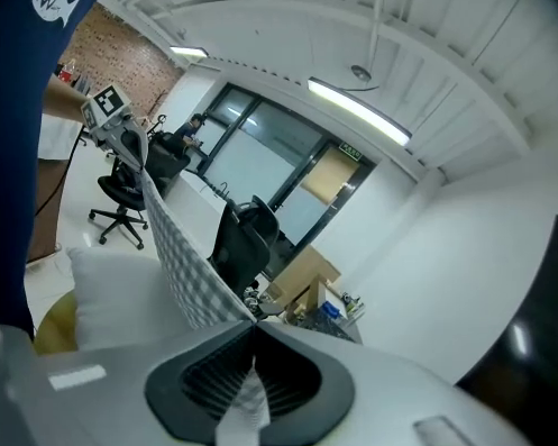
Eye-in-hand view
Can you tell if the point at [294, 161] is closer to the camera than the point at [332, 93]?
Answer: no
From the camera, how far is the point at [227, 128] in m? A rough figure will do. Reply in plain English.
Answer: The point at [227, 128] appears at a camera distance of 3.1 metres.
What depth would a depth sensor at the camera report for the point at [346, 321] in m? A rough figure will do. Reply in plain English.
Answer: From the lens, the point at [346, 321] is about 1.3 metres away.
